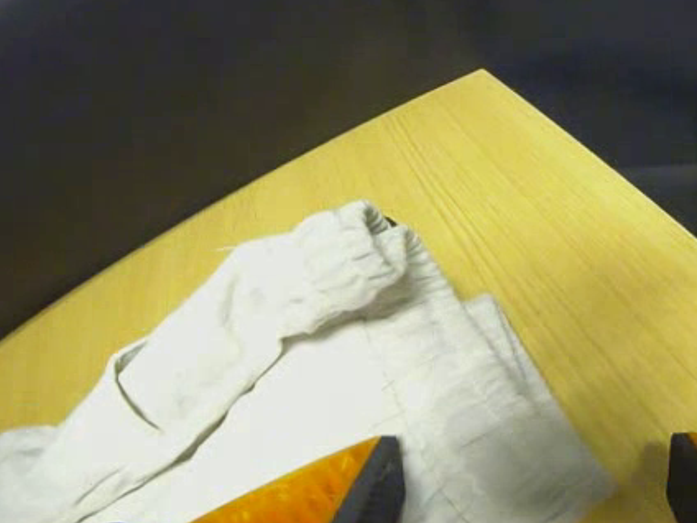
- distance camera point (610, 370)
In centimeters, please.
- Its depth is about 17.6 cm.
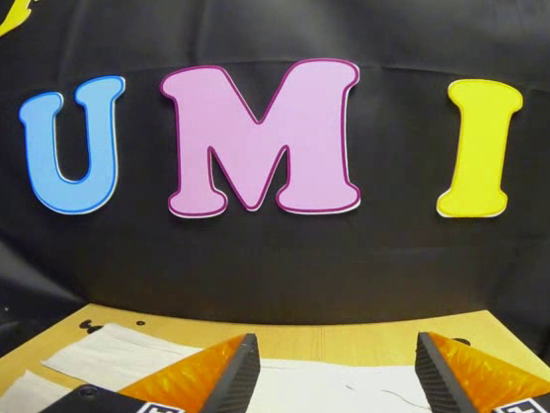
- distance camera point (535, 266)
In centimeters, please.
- Its depth is about 56.7 cm.
